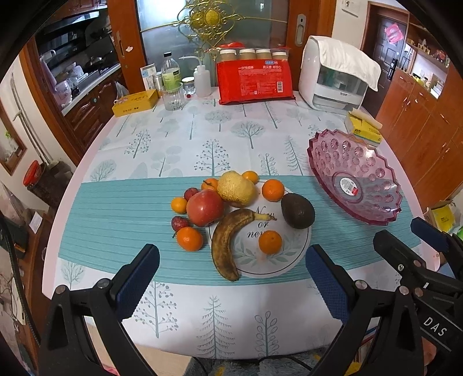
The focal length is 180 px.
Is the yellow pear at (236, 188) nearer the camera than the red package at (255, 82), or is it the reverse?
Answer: the yellow pear
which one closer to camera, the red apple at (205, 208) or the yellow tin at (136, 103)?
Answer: the red apple
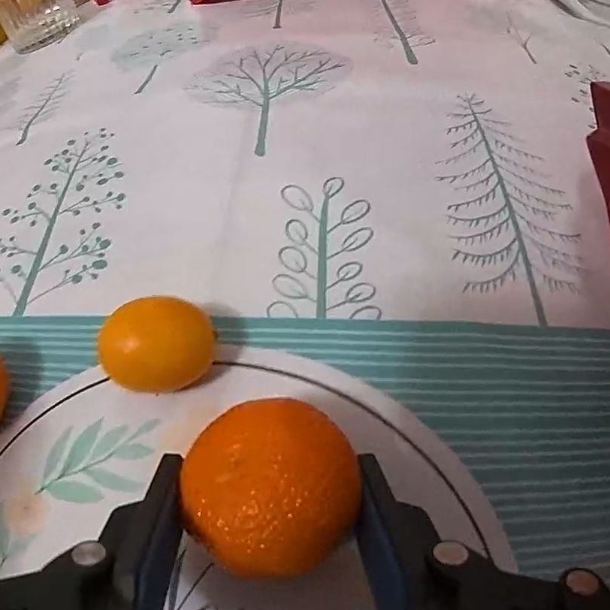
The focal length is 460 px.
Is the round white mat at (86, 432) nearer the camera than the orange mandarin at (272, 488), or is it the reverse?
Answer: the orange mandarin
